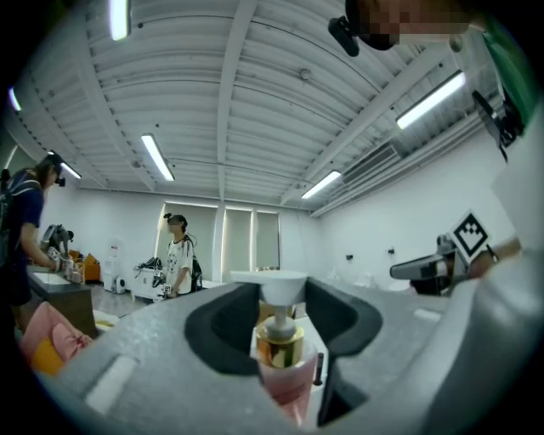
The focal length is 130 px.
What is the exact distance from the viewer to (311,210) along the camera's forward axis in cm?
430.3

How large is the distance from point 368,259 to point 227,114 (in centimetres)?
385.0

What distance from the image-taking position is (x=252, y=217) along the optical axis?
362.6cm

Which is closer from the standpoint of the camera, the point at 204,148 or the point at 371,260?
the point at 204,148

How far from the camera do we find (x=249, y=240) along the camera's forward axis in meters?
3.430

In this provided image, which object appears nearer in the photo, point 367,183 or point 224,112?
point 224,112

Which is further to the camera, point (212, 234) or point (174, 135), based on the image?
point (212, 234)

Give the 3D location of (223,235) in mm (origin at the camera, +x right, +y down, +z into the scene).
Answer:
(-1411, 560, 3194)

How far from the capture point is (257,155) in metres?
2.156

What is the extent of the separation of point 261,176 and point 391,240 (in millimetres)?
3112

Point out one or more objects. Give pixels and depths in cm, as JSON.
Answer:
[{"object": "ribbed ceiling", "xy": [255, 103], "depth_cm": 127.3}]

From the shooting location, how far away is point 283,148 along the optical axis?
2024 mm

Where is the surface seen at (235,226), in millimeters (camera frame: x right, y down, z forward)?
(-1124, 328, 3409)

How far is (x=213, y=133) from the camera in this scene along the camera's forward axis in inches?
63.89

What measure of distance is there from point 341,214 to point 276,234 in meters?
1.998

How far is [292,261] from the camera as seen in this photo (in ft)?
11.793

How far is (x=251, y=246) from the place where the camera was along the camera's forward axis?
3359mm

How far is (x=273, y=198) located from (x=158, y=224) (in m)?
3.215
